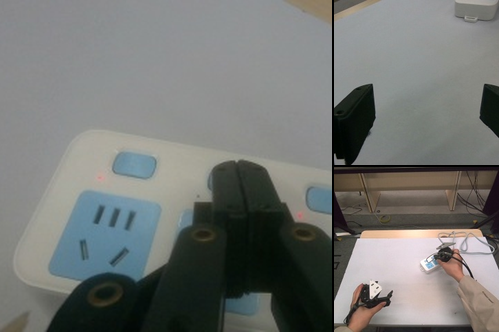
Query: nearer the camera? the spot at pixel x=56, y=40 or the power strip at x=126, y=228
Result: The power strip at x=126, y=228
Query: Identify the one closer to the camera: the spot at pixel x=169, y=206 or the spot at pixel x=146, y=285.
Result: The spot at pixel x=146, y=285
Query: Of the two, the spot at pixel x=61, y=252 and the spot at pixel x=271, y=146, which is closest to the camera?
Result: The spot at pixel x=61, y=252
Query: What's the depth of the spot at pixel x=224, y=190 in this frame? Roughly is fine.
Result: 9 centimeters
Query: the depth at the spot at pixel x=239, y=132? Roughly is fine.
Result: 17 centimeters
